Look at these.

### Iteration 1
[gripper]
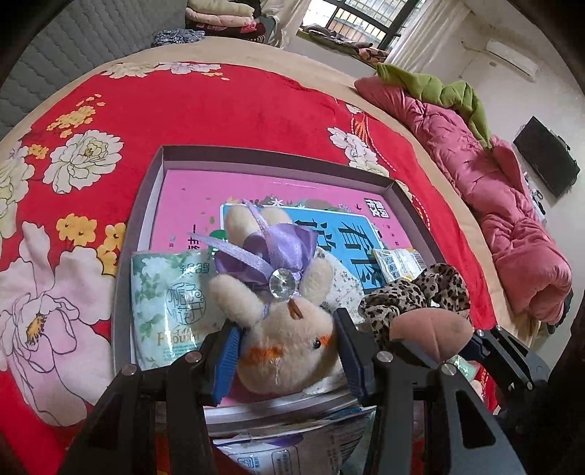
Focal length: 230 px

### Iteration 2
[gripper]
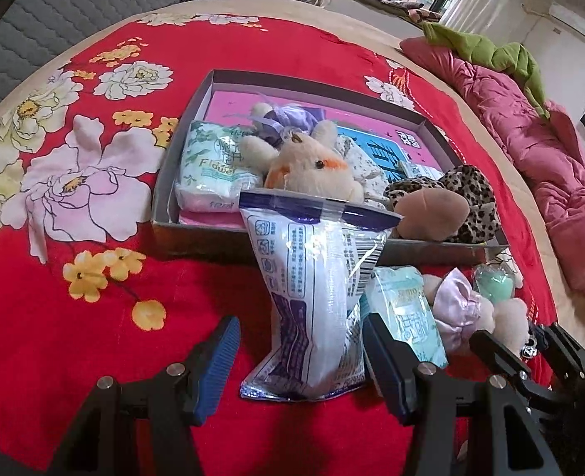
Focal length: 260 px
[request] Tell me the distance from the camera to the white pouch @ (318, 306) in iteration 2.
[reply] It's about 3.9 inches away.
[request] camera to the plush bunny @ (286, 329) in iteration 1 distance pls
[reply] Somewhere near 3.6 inches.

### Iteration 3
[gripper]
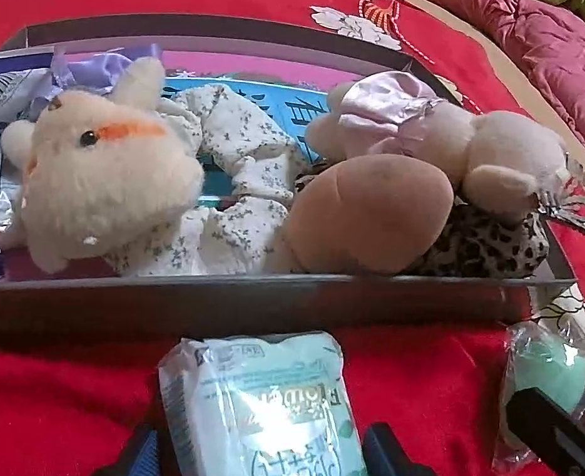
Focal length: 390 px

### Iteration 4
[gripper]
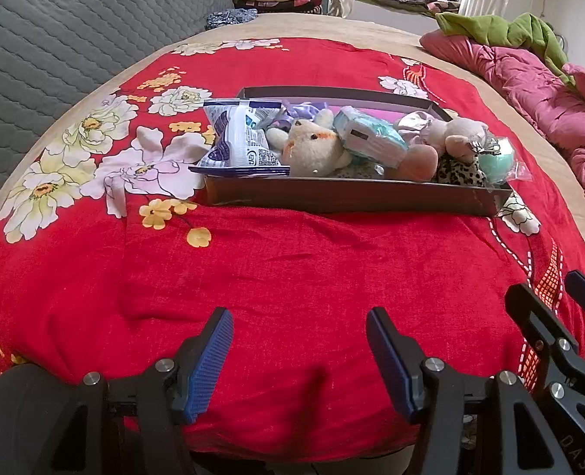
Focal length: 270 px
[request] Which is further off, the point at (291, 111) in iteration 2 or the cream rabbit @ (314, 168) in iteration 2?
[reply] I'd go with the point at (291, 111) in iteration 2.
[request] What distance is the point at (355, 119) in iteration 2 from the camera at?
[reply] Roughly 11.3 inches.
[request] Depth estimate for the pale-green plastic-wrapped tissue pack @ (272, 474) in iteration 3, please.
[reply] 3.0 inches or so.
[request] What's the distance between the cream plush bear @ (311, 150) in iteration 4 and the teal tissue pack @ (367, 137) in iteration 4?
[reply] Approximately 1.8 inches.
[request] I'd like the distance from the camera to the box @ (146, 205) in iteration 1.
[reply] It's roughly 5.7 inches from the lens.
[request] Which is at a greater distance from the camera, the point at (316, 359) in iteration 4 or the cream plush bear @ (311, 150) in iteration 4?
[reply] I think the cream plush bear @ (311, 150) in iteration 4.
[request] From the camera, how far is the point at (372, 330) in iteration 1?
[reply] 5.7 inches from the camera.
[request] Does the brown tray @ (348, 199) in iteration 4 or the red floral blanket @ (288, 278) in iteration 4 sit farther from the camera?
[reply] That's the brown tray.
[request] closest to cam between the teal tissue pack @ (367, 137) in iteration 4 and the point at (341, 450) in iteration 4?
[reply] The point at (341, 450) in iteration 4 is in front.
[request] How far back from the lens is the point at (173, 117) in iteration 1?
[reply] Roughly 9.0 inches from the viewpoint.
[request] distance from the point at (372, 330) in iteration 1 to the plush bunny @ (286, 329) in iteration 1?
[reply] The distance is about 3.3 inches.
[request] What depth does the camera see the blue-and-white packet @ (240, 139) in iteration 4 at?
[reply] Approximately 7.3 inches.
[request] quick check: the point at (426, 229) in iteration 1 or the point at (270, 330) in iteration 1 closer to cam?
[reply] It looks like the point at (270, 330) in iteration 1 is nearer.
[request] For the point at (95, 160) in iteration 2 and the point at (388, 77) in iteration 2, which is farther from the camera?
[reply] I'd go with the point at (388, 77) in iteration 2.
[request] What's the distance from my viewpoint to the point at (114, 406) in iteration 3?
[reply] 3.7 inches or so.
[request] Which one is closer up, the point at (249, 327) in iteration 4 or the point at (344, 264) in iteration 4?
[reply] I'd say the point at (249, 327) in iteration 4.
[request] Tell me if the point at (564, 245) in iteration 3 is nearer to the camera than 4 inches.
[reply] Nope
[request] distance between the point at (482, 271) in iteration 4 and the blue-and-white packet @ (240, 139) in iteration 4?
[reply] Close to 9.1 inches.
